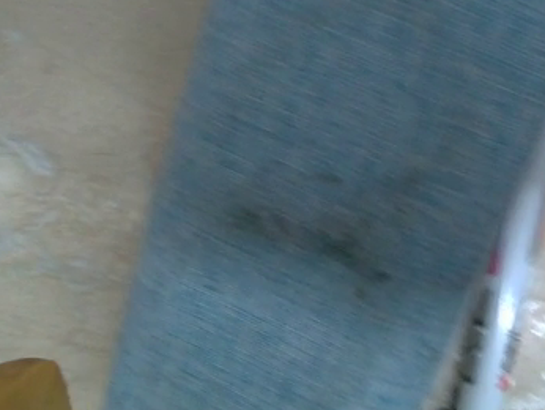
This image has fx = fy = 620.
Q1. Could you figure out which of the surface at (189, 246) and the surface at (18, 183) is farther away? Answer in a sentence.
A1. Of the surface at (189, 246) and the surface at (18, 183), the one sitting further away is the surface at (18, 183).

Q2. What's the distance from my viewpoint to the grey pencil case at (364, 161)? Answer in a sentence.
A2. The range from the camera to the grey pencil case at (364, 161) is 96 mm.

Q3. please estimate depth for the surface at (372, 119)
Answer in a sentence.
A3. The picture puts the surface at (372, 119) at a depth of 94 mm.

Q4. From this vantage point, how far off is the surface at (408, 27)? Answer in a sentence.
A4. The distance between the camera and the surface at (408, 27) comes out to 90 mm.

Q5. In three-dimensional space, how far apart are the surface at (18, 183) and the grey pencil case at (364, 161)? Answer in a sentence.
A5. Taking depth into account, the surface at (18, 183) and the grey pencil case at (364, 161) are 87 mm apart.

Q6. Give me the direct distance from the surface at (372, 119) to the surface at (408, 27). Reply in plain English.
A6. Straight-line distance, the surface at (372, 119) to the surface at (408, 27): 15 mm.

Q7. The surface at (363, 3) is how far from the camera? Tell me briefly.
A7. The surface at (363, 3) is at a depth of 91 mm.

